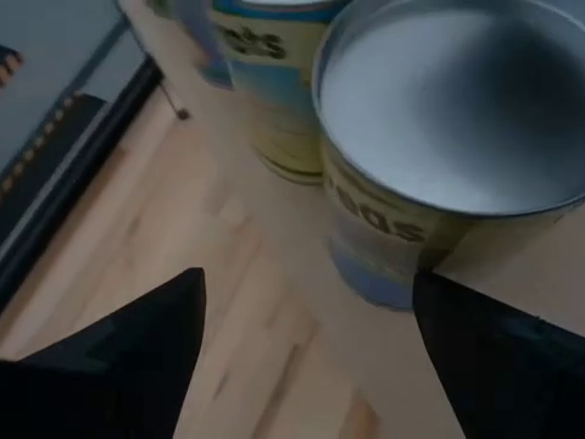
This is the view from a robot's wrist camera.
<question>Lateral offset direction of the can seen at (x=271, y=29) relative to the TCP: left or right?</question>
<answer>left</answer>
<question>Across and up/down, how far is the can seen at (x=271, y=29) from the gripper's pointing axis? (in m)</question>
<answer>0.013 m left, then 0.069 m up</answer>
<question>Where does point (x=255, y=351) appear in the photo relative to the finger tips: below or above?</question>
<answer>below</answer>
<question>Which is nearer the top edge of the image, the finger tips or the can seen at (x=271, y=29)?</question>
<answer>the can seen at (x=271, y=29)</answer>
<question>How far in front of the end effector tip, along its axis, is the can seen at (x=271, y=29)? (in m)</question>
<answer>0.025 m</answer>
